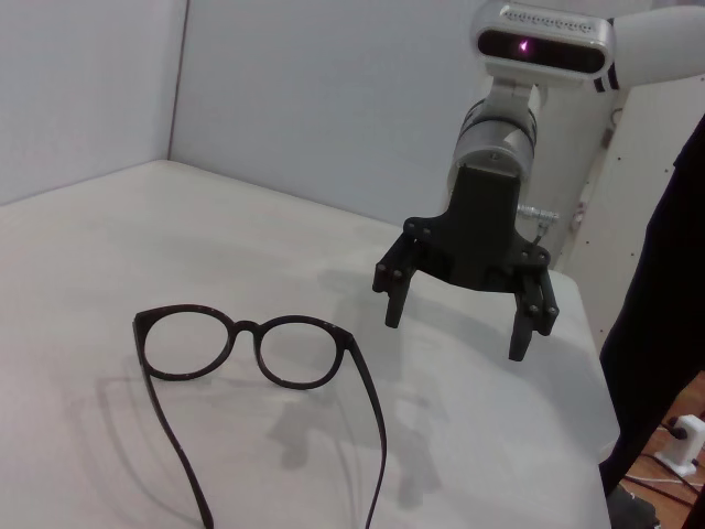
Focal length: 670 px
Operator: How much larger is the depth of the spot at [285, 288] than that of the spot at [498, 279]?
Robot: Around 172 mm
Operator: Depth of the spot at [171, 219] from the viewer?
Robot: Around 731 mm
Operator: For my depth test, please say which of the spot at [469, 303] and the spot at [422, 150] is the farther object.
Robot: The spot at [422, 150]
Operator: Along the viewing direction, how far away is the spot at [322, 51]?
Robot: Around 855 mm
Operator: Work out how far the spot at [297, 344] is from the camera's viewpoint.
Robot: Around 534 mm
